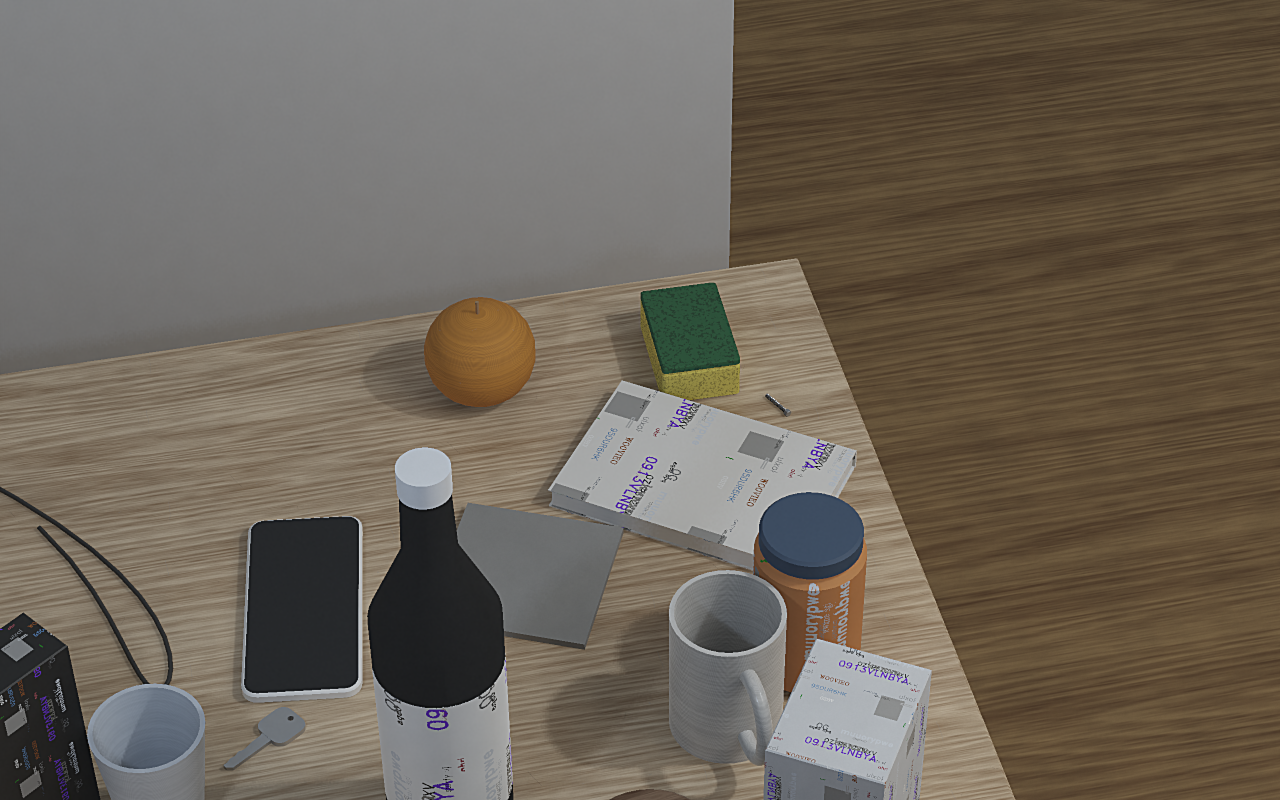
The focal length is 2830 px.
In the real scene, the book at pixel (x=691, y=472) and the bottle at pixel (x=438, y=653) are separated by 0.40m, point to point.
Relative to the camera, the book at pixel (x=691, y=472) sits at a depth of 1.91m.
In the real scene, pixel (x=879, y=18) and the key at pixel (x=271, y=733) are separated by 1.85m, point to point.
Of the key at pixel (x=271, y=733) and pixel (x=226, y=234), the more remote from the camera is pixel (x=226, y=234).
